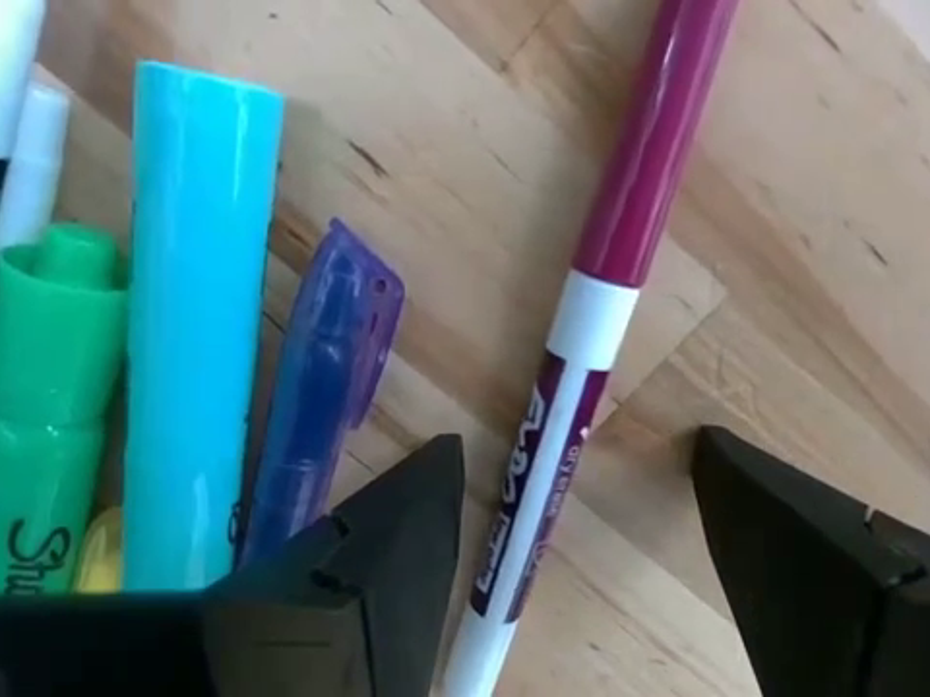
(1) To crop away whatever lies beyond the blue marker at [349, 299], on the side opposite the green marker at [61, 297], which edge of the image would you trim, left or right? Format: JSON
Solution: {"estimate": "right"}
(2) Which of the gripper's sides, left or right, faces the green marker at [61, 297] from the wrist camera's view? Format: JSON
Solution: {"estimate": "left"}
